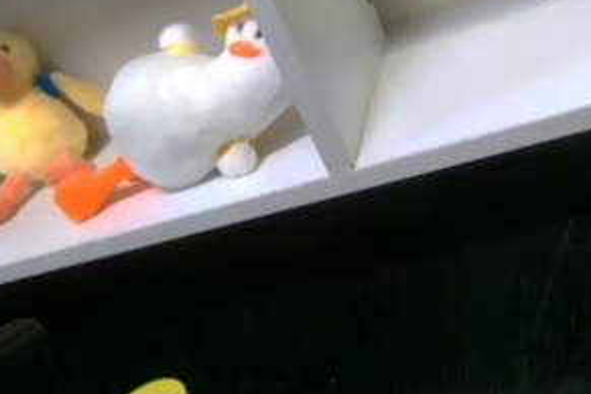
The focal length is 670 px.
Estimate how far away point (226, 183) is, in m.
0.36
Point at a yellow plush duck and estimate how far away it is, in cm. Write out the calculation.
Pixel: (37, 133)
Endpoints: (21, 204), (31, 48)
Apparent span = sqrt((31 - 21)^2 + (204 - 48)^2) = 156 px
True span: about 10.8 cm
Distance from the camera = focal length * true span / apparent span = 670 * 10.8 / 156 = 46.4 cm
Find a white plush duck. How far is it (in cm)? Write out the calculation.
Pixel: (195, 102)
Endpoints: (142, 57), (182, 185)
Apparent span = sqrt((182 - 142)^2 + (185 - 57)^2) = 134 px
True span: about 7.3 cm
Distance from the camera = focal length * true span / apparent span = 670 * 7.3 / 134 = 36.5 cm
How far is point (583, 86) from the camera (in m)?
0.31
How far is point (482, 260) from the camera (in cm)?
36.8
